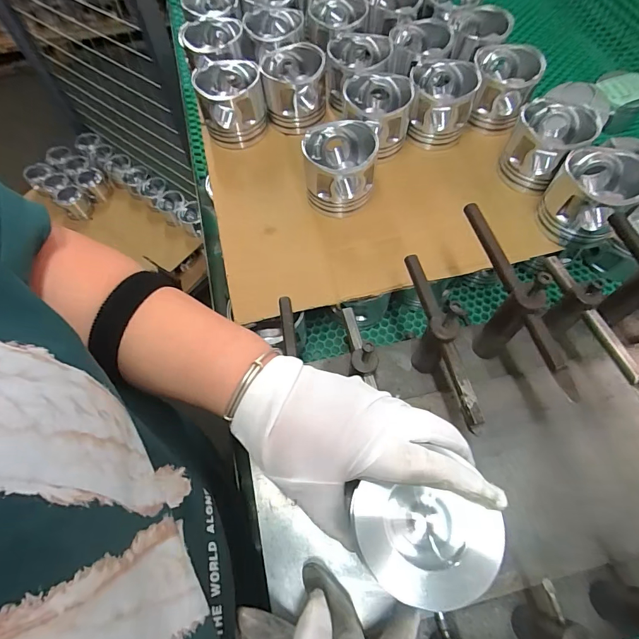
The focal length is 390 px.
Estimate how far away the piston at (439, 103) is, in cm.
50.0
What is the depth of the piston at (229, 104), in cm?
51.7
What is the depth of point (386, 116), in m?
0.46
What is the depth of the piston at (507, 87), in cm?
50.0
